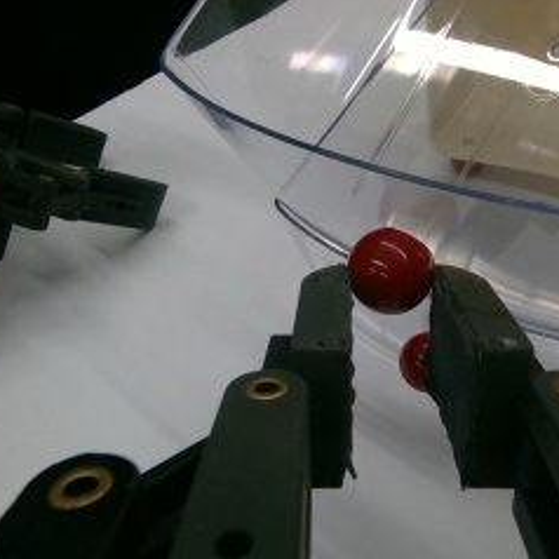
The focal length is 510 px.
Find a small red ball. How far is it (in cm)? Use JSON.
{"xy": [388, 264], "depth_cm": 10.2}
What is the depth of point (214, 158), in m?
0.30
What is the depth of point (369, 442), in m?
0.17
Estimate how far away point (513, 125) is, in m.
0.24
